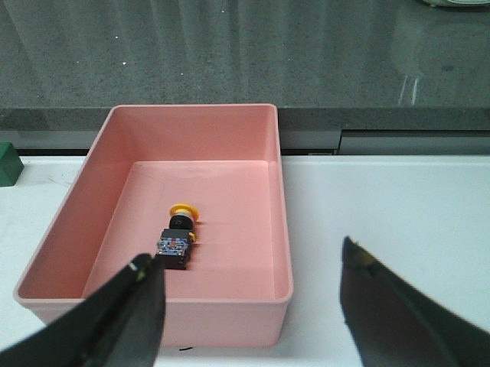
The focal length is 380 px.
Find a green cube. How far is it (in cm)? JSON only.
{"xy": [11, 164], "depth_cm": 57.3}
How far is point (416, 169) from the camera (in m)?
0.583
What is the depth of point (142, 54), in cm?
70.6
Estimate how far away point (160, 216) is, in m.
0.517
